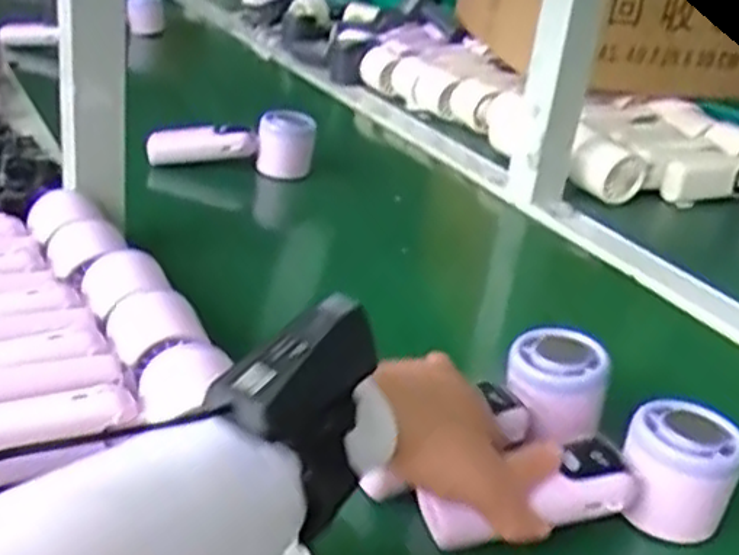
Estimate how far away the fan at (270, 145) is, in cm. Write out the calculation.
Edge pixels: (147, 137), (313, 154)
True size ~ 16.5 cm
Size in pixels = sqrt((313 - 147)**2 + (154 - 137)**2) = 167 px
Focal length ~ 890 px
Distance from the camera = focal length * true size / size in pixels = 890 * 16.5 / 167 = 87.9 cm
